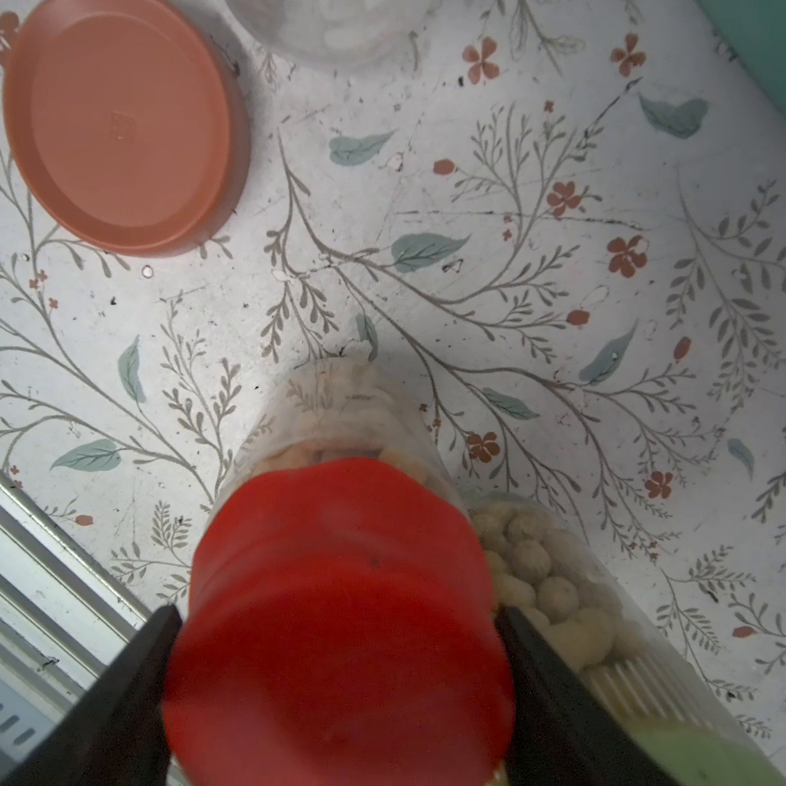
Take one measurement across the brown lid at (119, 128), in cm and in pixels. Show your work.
True size: about 8.4 cm
Opposite edges: (5, 128), (249, 128)
Apparent size = 249 - 5 = 244 px
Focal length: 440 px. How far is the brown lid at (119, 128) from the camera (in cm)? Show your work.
Depth = focal length * true size / apparent size = 440 * 8.4 / 244 = 15.1 cm
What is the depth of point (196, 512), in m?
0.216
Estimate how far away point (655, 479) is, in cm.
21.2
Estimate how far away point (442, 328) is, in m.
0.192
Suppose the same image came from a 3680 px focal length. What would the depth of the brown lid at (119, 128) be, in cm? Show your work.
Depth = focal length * true size / apparent size = 3680 * 8.4 / 244 = 126.7 cm
